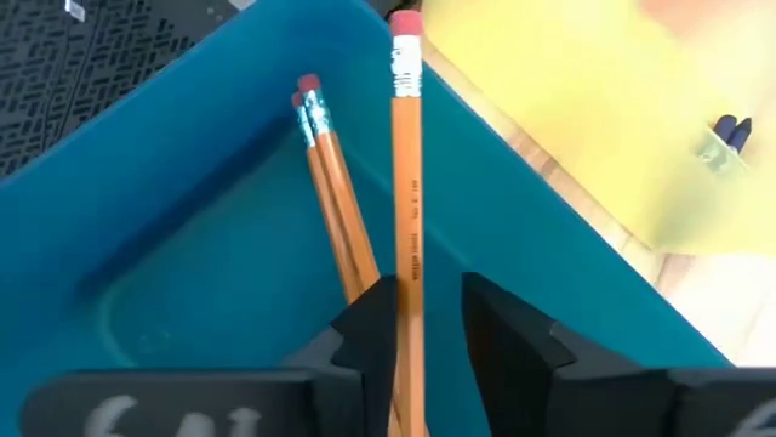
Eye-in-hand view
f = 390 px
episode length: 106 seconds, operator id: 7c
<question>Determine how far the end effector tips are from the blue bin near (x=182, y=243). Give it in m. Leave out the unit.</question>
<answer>0.090</answer>
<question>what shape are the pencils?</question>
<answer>they're long, thin and straight.</answer>
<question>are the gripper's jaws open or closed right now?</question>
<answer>the gripper looks open, with a gap between its jaws.</answer>
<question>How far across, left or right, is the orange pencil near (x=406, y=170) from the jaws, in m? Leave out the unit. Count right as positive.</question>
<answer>-0.007</answer>
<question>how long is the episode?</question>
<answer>106 seconds</answer>
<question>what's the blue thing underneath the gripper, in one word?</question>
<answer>bin</answer>
